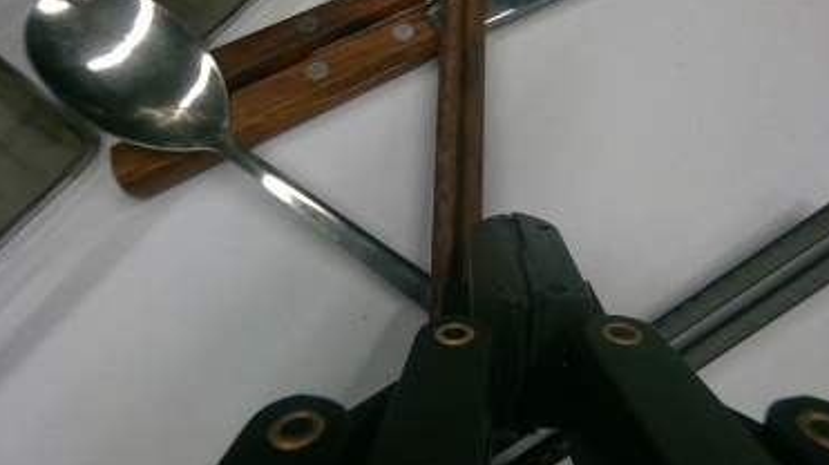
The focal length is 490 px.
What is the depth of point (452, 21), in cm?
14.5
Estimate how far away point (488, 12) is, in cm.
15.1
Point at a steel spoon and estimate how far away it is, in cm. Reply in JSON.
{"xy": [126, 57], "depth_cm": 12.1}
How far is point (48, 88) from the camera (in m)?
0.118
